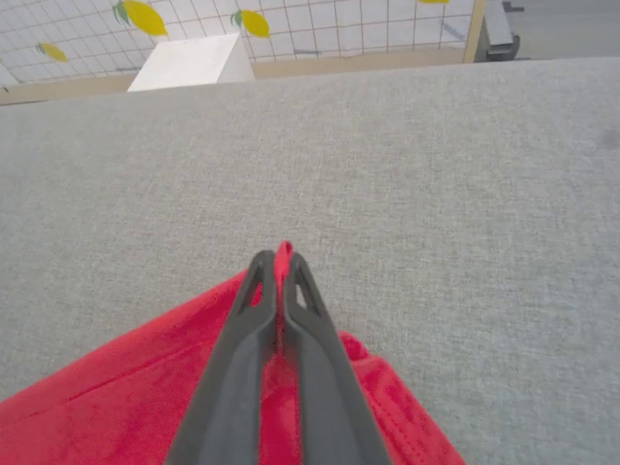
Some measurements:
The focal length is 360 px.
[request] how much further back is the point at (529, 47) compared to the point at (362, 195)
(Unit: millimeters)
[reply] 591 mm
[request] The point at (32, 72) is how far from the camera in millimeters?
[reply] 951 mm
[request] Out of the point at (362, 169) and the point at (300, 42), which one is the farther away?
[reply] the point at (300, 42)
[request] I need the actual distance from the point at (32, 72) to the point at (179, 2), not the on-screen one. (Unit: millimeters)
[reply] 600 mm
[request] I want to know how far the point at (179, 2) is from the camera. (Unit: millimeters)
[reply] 715 mm
